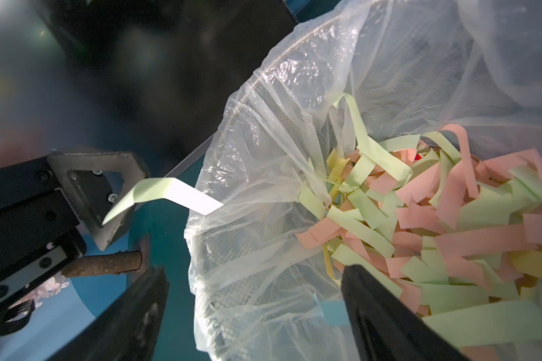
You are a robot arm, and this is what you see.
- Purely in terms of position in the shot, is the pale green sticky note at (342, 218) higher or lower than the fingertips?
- Higher
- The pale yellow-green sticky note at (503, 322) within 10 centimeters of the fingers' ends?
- No
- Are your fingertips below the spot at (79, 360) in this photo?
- No
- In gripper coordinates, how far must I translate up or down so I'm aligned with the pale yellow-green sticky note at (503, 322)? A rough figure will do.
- 7 centimeters down
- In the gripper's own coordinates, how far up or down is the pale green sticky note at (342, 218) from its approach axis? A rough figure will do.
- 9 centimeters down
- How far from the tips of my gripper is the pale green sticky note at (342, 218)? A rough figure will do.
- roughly 20 centimeters
